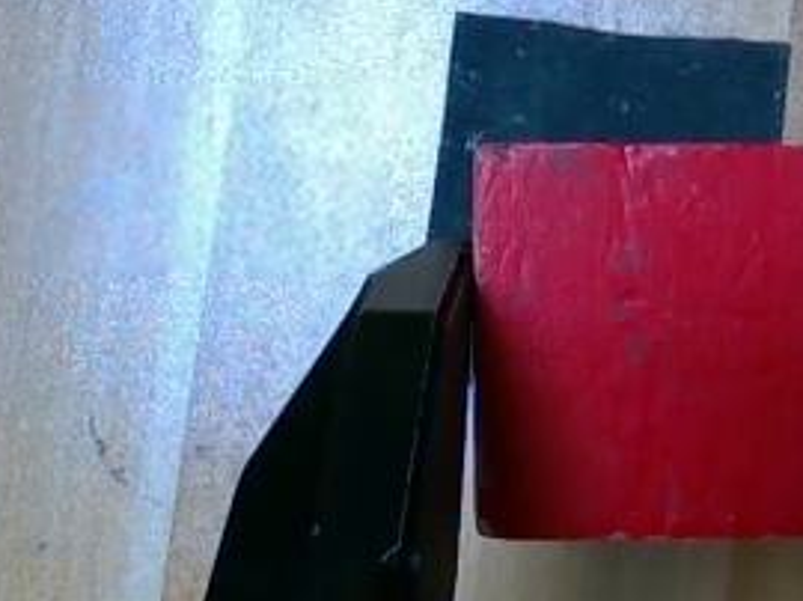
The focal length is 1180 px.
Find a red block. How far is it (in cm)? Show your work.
Pixel: (670, 337)
Edge pixels: (670, 144), (670, 540)
Apparent size = 540 - 144 = 396 px
True size ≈ 4.1 cm
Depth = focal length × true size / apparent size = 1180 × 4.1 / 396 = 12.2 cm
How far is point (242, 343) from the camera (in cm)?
17.1
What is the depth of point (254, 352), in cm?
17.1
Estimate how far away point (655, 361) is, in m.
0.123
